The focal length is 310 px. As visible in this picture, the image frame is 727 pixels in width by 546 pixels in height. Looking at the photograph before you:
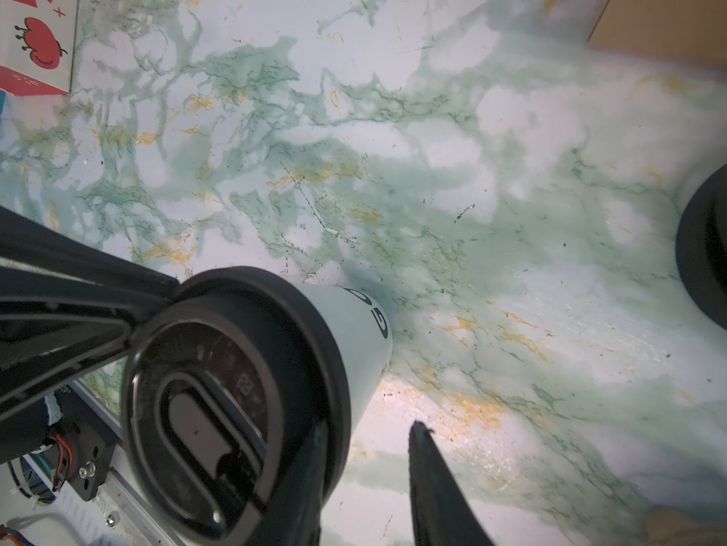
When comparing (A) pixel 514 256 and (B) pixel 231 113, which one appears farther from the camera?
(B) pixel 231 113

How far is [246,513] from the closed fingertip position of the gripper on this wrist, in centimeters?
3.6

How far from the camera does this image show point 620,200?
154 mm

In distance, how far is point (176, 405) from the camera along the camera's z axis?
0.318 feet

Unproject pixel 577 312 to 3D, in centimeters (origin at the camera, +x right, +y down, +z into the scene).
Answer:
(11.5, 2.0, 16.2)

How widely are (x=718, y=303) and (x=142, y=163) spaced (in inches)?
16.03

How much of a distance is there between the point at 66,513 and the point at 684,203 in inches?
22.36

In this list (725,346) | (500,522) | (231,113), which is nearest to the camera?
(725,346)

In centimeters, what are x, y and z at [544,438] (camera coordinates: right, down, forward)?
(10.0, 8.6, 17.0)

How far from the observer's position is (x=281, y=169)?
0.748 ft

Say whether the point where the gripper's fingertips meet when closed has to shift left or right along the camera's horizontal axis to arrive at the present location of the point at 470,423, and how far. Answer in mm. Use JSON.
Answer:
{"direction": "right", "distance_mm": 64}

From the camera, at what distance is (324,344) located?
0.098 meters

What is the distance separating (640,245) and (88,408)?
0.469 meters

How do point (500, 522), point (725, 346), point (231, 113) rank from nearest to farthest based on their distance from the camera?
point (725, 346) → point (500, 522) → point (231, 113)

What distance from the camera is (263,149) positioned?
0.233m

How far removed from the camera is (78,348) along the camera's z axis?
0.361ft

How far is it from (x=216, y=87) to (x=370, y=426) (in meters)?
0.274

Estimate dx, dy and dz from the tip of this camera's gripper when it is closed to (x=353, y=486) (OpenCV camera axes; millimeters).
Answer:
(-7, 90, 118)

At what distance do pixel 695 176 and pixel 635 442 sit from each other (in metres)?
0.127

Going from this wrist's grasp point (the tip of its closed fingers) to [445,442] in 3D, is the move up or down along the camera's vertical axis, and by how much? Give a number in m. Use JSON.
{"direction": "down", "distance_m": 0.049}

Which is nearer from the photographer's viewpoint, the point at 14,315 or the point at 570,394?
the point at 14,315

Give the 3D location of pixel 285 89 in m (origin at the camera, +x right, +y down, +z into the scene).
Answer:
(-0.058, -0.129, 0.225)

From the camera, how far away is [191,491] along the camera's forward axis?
0.096 metres

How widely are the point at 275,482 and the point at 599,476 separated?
174 mm

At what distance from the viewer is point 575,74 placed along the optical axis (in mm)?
159

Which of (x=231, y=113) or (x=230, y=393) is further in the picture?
(x=231, y=113)

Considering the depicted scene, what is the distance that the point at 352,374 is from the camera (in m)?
0.108
